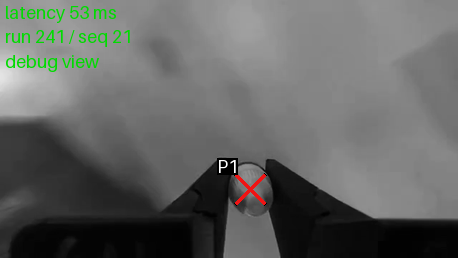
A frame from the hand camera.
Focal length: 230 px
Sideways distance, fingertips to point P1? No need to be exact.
Left: 3 millimeters
